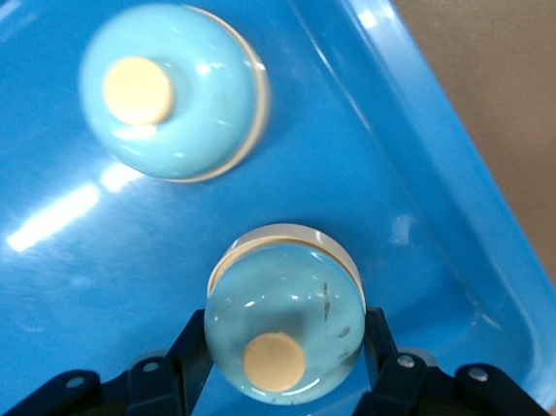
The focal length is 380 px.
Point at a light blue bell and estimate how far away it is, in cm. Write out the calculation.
Location: (285, 322)
Edges: (205, 308), (364, 321)
Span in the image = √((364 - 205)² + (321 - 308)²) = 160 px
Actual span ≈ 5.5 cm
Depth = focal length · actual span / span in the image = 380 · 5.5 / 160 = 13.1 cm
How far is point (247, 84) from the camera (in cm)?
12.4
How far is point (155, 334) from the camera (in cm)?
17.0
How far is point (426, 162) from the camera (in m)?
0.124
